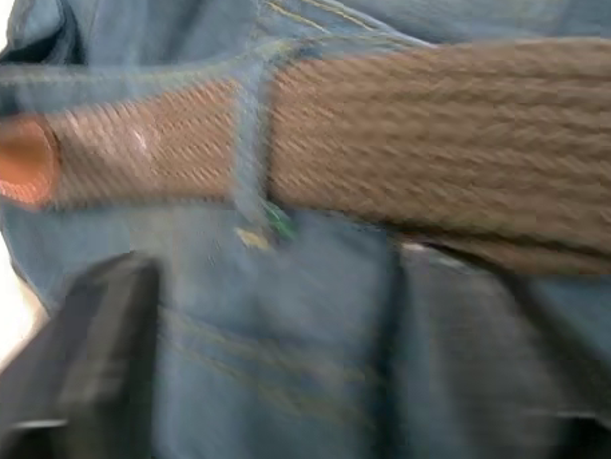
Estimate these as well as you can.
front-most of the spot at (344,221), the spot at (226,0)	the spot at (344,221)
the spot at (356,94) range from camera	0.114 meters
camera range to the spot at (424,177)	0.101 meters
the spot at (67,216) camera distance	0.199 meters
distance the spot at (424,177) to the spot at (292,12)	0.077 meters
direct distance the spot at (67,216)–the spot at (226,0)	0.101 meters
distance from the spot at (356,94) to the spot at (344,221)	0.027 meters
